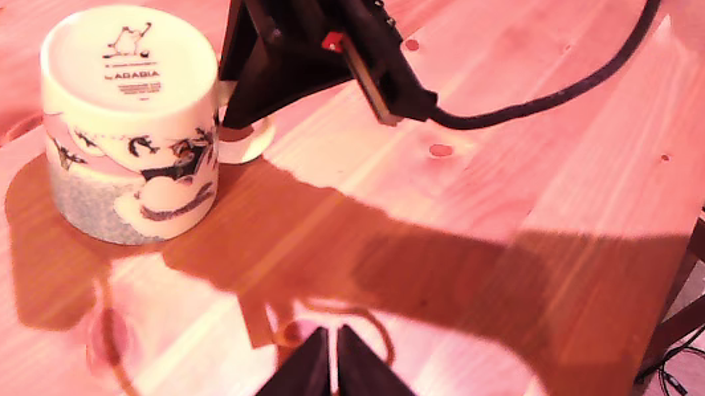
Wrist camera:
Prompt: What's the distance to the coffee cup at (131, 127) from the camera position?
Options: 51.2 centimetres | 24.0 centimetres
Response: 24.0 centimetres

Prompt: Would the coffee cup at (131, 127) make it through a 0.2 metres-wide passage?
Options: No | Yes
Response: Yes

